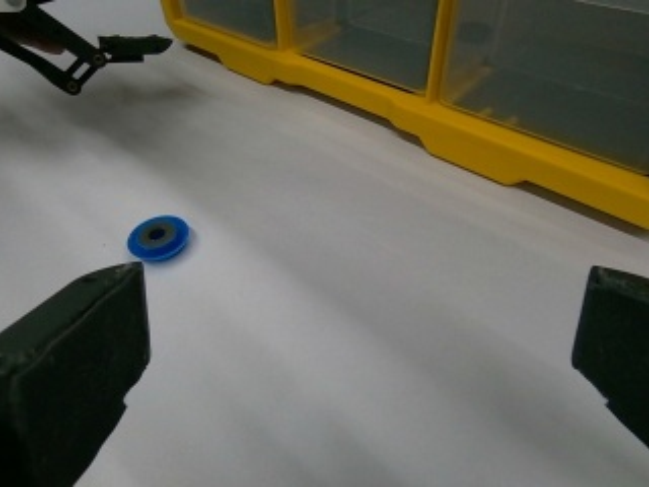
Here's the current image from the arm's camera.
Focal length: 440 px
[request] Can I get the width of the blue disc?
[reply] 29 millimetres
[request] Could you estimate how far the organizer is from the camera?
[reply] 204 millimetres
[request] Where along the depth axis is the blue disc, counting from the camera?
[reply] 219 millimetres
